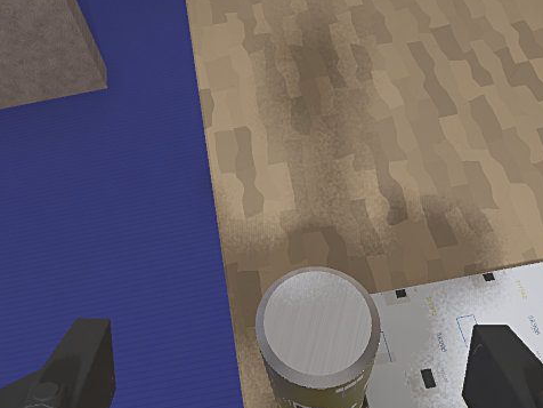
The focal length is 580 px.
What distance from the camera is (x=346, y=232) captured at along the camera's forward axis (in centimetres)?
41.5

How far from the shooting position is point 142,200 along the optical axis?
1.424 m

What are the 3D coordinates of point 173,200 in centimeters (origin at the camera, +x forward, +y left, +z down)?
(141.7, 24.2, -0.9)

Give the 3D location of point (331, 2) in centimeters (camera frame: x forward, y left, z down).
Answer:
(53.5, -5.5, -18.7)

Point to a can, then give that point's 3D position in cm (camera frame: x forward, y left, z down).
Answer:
[318, 348], at (24.0, -1.9, 5.9)

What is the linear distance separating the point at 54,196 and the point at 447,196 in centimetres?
123.4

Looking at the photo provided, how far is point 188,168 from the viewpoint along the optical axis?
4.798ft

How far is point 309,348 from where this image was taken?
240 mm

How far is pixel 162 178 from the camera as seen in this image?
57.18 inches

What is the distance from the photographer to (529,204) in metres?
0.416

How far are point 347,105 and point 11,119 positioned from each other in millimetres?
1385

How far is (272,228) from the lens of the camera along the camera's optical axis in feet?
1.382

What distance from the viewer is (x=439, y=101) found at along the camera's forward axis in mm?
468
